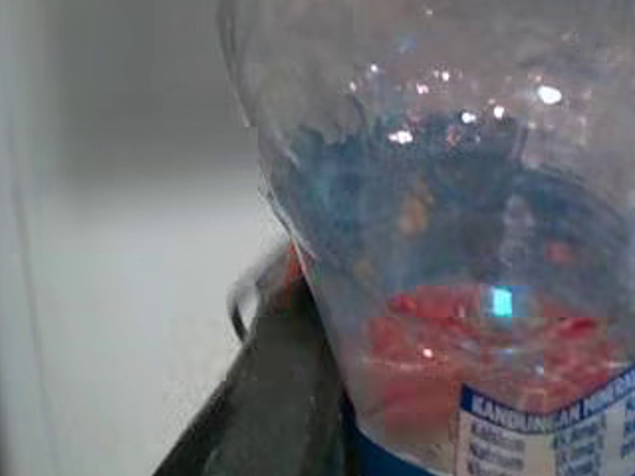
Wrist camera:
depth at pixel (62, 447): 645mm.
deeper object, pixel (16, 290) vs pixel (344, 409): Pixel (16, 290).
depth reading for pixel (46, 165): 643mm.
camera-nearest of pixel (4, 365) and pixel (435, 453): Pixel (435, 453).
depth at pixel (0, 2): 641mm.
real distance pixel (344, 409) to pixel (62, 447): 624mm.
